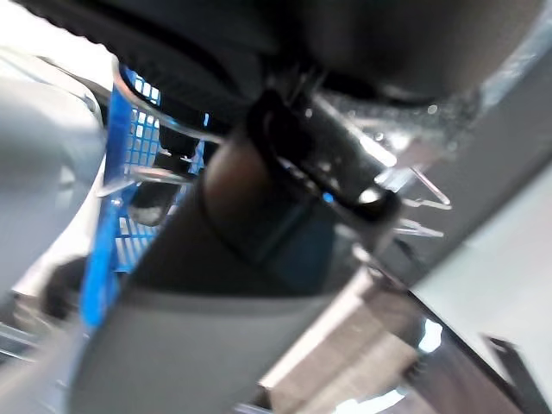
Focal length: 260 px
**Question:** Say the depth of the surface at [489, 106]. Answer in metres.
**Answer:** 0.43m

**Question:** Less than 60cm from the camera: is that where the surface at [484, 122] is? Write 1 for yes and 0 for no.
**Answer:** 1

